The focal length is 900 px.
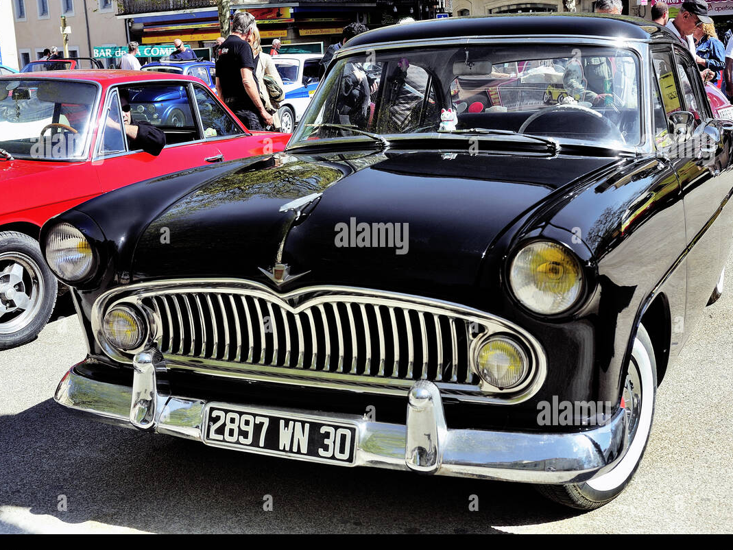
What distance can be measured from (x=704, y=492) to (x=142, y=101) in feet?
15.0

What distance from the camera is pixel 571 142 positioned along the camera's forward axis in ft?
11.6

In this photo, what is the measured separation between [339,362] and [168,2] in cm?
4133

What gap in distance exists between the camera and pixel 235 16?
8482 mm

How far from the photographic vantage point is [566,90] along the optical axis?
3.74 metres

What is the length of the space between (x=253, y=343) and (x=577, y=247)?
3.55 ft

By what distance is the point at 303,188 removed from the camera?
3208 millimetres

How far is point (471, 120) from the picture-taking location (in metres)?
3.83

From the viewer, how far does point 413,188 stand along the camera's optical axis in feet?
10.0

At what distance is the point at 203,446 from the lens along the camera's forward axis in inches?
147

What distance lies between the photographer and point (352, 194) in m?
3.04

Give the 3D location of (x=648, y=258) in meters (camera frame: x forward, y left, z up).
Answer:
(2.95, -0.93, 0.06)

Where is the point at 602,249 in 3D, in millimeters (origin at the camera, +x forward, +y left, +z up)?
(2584, -681, 74)

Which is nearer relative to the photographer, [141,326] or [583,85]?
[141,326]

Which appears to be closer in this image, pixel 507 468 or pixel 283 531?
pixel 507 468

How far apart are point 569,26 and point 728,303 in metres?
2.48

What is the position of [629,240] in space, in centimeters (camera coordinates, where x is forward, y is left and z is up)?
(277, -82, 11)

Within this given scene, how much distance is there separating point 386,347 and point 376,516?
72 cm

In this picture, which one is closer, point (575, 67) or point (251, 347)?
point (251, 347)

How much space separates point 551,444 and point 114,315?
1575mm
